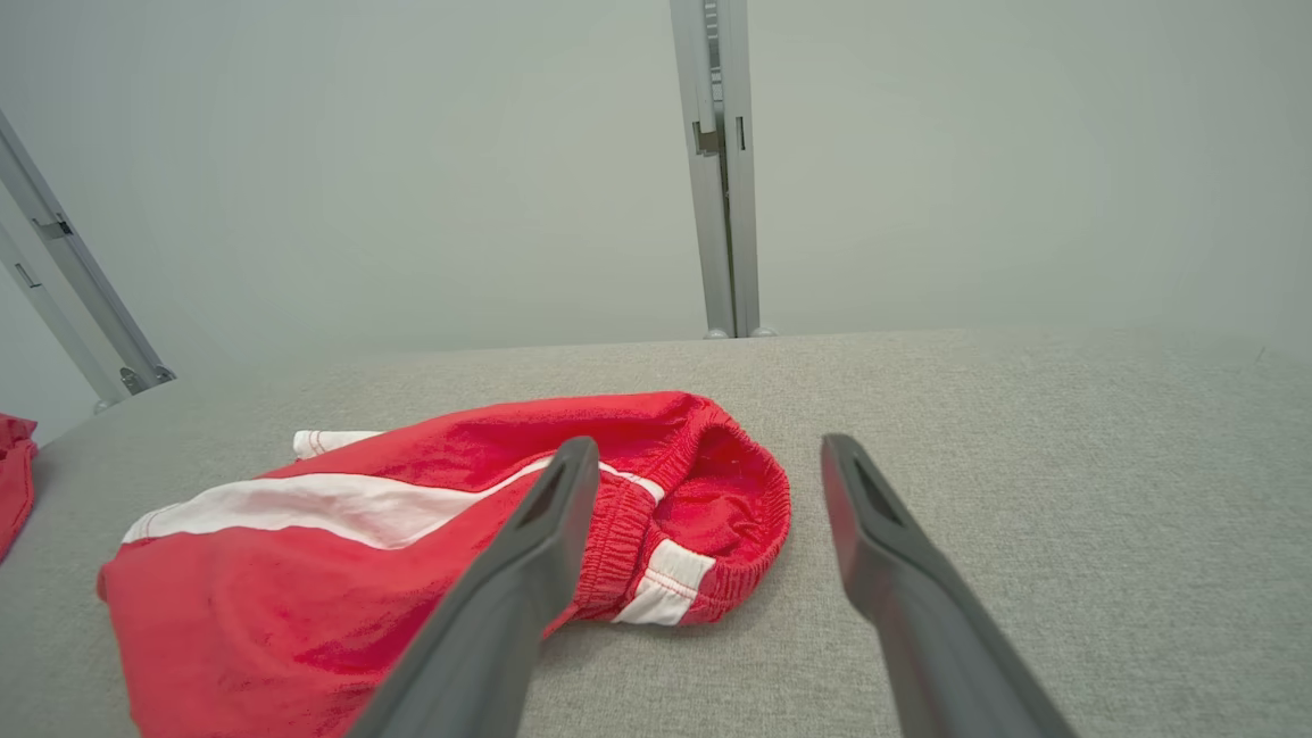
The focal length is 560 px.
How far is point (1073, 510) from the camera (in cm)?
26.6
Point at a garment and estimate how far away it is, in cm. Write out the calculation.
Location: (276, 581)
Opposite edges: (124, 671), (747, 436)
Apparent size = √((747 - 124)² + (671 - 436)²) = 666 px
Actual size ≈ 26.8 cm
Distance = focal length · actual size / apparent size = 560 · 26.8 / 666 = 22.5 cm
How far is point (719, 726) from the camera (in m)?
0.202
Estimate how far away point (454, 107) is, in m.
0.677
